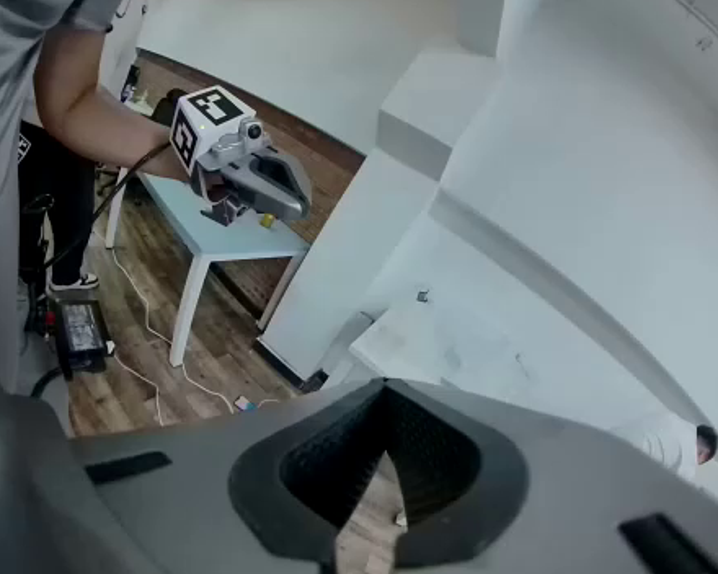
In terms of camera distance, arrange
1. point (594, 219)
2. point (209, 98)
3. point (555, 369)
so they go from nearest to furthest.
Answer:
point (209, 98)
point (594, 219)
point (555, 369)

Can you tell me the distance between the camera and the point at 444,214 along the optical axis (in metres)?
1.252

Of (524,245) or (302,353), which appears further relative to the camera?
(302,353)

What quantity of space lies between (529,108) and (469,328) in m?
1.216

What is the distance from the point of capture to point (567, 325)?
111.7 cm

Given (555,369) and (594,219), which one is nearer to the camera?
(594,219)

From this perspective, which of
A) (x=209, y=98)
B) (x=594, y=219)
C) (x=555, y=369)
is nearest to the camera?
(x=209, y=98)

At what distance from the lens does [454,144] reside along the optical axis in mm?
882

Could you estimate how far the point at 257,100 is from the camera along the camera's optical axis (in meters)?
1.563

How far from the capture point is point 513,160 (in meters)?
0.961

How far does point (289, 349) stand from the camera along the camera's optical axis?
153.2cm

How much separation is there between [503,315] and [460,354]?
0.325 m

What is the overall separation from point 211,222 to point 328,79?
112.4 cm

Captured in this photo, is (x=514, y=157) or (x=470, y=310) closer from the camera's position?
(x=514, y=157)

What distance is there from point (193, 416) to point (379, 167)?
154.1 cm

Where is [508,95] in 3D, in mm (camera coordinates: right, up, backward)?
(735, 958, -897)

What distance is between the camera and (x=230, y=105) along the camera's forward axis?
9.38 inches

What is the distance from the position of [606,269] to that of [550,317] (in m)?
0.393

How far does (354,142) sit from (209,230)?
894 mm

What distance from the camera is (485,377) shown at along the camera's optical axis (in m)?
1.187

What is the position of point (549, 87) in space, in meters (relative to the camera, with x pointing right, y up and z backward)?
(0.950, 1.009, -0.808)

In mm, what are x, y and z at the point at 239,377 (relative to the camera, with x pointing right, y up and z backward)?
(-705, -535, -1366)

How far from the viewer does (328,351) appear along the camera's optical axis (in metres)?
1.465
